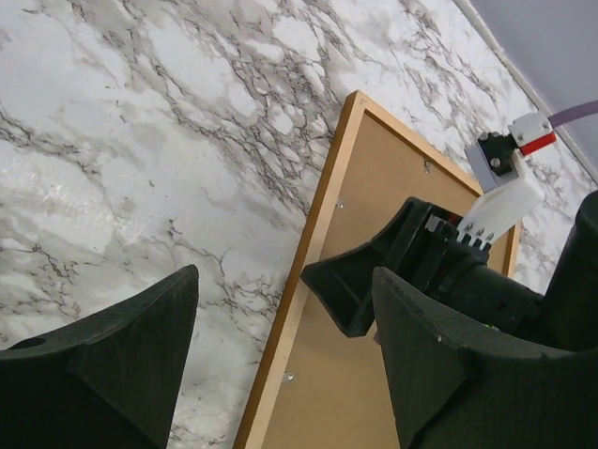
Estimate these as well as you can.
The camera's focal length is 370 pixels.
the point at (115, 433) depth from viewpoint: 83 mm
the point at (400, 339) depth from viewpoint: 109 mm
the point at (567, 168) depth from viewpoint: 678 mm
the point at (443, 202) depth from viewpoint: 466 mm
